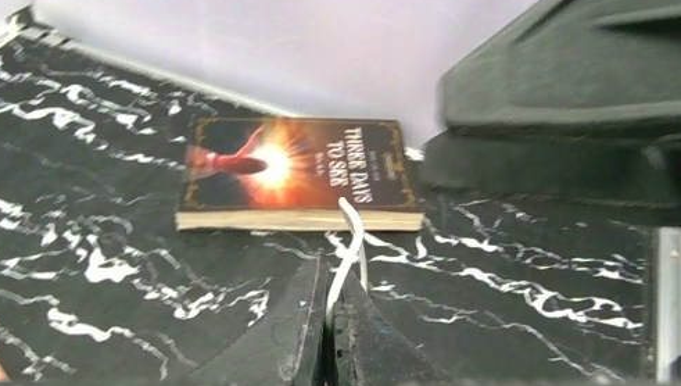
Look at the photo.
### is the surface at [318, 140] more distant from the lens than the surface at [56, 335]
yes

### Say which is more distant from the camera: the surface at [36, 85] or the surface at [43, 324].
the surface at [36, 85]

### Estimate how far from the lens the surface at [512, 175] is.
15.7 centimetres

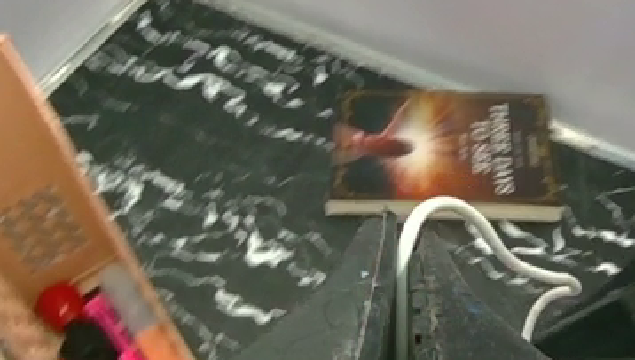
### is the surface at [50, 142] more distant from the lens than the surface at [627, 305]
yes

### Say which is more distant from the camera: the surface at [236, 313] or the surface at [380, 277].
the surface at [236, 313]

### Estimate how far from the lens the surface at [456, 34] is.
76.1 centimetres

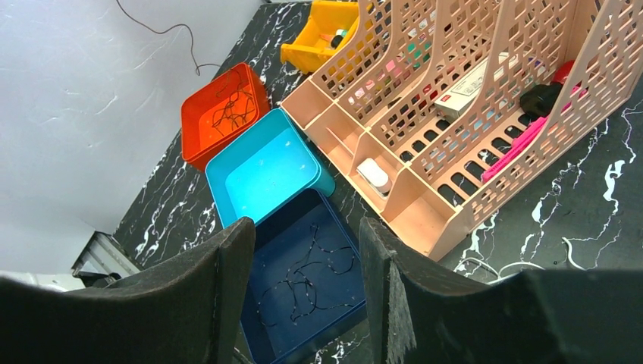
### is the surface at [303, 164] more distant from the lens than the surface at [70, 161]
no

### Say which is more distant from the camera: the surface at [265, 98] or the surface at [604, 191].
the surface at [265, 98]

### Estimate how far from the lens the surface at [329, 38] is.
67.7 centimetres

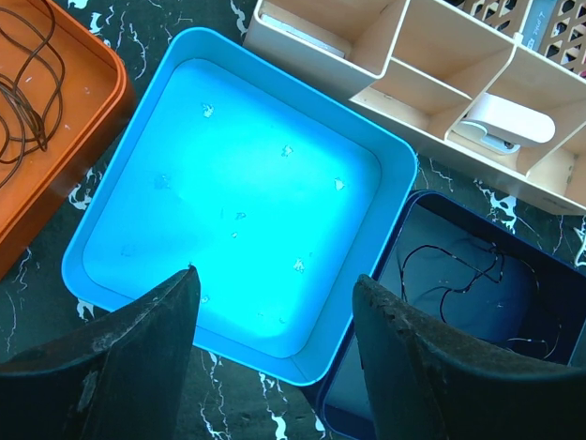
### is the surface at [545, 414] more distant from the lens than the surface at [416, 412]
no

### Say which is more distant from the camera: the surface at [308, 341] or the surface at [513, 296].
the surface at [513, 296]

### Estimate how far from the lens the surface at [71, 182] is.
26.5 centimetres

